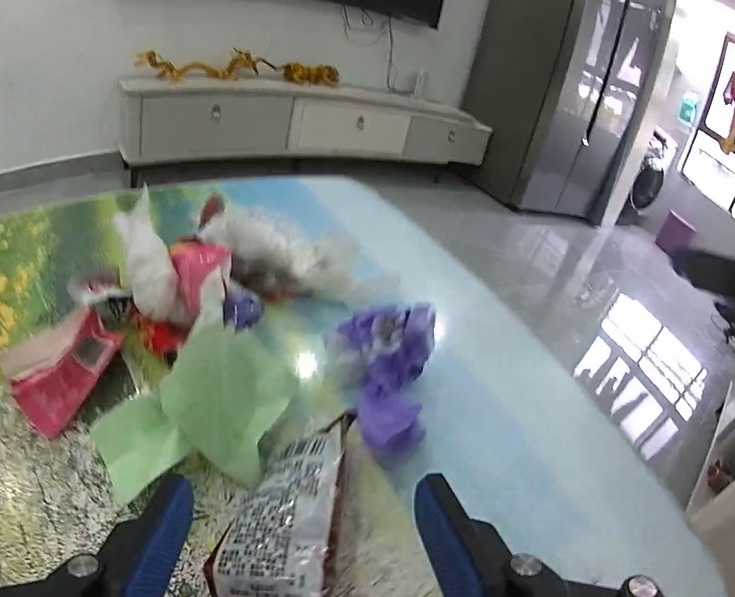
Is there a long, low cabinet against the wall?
Yes, there is.
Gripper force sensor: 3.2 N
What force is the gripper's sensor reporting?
The gripper's force sensor reads 3.2 N.
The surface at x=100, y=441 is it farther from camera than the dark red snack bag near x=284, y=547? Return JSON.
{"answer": true}
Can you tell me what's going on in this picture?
A gripper is over a table scattered with crumpled paper and wrappers, in a room with a low cabinet and a shiny tiled floor.
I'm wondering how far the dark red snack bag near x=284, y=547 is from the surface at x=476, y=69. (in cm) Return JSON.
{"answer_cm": 265.6}
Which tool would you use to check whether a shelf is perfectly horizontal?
A spirit level.
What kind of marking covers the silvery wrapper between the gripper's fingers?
It is covered in rows of small dark printed text.
